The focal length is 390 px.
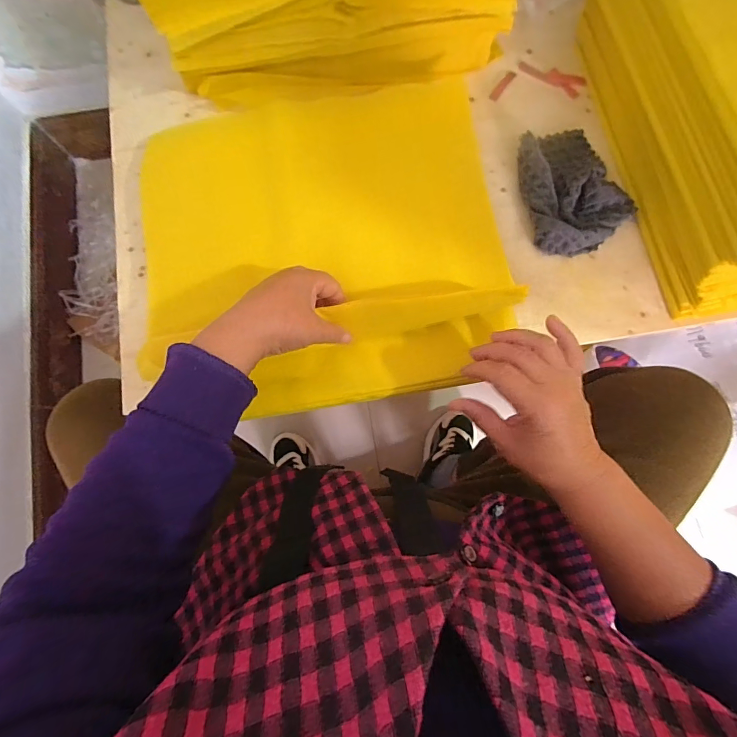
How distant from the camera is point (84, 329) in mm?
850

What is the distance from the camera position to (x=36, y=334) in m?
0.746

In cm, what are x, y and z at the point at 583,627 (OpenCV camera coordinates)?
(11.7, 14.0, 21.1)

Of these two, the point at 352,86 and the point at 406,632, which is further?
the point at 352,86

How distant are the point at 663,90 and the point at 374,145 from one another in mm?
266

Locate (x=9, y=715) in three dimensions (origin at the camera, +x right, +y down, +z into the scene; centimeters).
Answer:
(-15.9, 15.3, 17.2)

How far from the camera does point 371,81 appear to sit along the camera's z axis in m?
0.460

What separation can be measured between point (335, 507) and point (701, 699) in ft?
0.773

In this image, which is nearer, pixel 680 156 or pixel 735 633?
pixel 735 633

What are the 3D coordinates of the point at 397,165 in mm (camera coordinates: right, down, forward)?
(31, -214, 410)

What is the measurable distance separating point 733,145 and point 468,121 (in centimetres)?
23.2

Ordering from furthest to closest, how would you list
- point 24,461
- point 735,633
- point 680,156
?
point 24,461 > point 680,156 > point 735,633

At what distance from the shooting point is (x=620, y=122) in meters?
0.427

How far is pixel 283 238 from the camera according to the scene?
0.403 metres

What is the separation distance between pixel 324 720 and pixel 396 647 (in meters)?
0.039

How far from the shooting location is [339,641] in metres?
0.185

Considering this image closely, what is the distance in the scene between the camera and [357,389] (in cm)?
38.4

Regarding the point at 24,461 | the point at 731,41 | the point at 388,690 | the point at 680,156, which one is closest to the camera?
the point at 388,690

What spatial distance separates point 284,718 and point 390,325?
0.963 feet

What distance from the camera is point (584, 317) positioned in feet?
1.371

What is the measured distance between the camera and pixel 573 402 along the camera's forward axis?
29.5 cm

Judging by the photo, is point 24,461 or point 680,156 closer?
point 680,156

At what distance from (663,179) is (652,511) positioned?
309 mm
